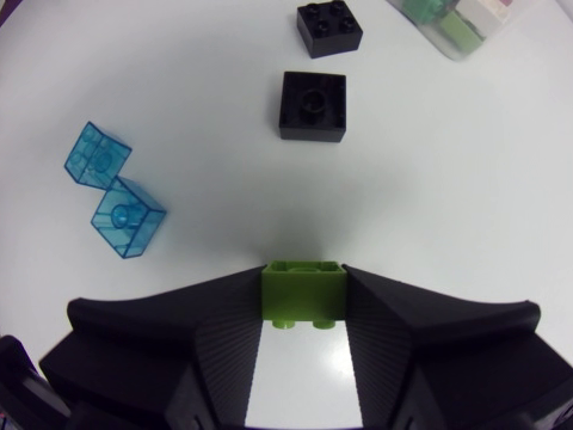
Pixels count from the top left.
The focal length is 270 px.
Ranking pixel (493, 293) and pixel (259, 294) by distance from the camera, which comes out farther? Tell me briefly.
Answer:
My answer is pixel (493, 293).
How far is pixel (319, 154) from me, looking through this camera? Tell me briefly.
Answer:
The depth is 14.2 cm.
What's the spatial distance between pixel (147, 210) and pixel (290, 185)? Tell me briefly.
Answer:
The distance is about 7.5 cm.
Distance of pixel (241, 213) from the lens? Tell me briefly.
Answer:
14.2 cm from the camera.
How far does pixel (466, 61) lie from the point of view of this shot? Tell me briefly.
Answer:
Looks like 14.2 cm.
